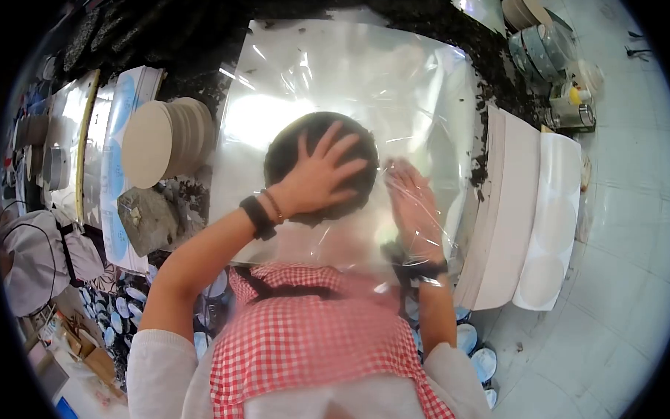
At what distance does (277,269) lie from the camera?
39.1 cm

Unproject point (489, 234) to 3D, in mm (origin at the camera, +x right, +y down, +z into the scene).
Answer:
(361, 58, 445)

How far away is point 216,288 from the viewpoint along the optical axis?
73.1 centimetres

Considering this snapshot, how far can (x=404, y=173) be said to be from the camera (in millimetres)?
388

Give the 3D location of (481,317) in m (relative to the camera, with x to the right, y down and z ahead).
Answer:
(0.671, 0.499, 0.803)

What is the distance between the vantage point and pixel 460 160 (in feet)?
1.455

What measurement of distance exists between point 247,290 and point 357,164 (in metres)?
0.294

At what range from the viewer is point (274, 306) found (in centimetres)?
23.0

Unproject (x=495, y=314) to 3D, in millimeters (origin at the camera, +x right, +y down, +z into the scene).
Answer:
(701, 461, 734)

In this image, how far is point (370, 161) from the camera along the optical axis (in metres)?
0.341

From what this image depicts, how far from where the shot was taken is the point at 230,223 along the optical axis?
281 mm

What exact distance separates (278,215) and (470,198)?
0.409 m

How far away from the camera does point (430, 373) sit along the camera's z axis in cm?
23.8

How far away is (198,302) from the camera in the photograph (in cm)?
74.6
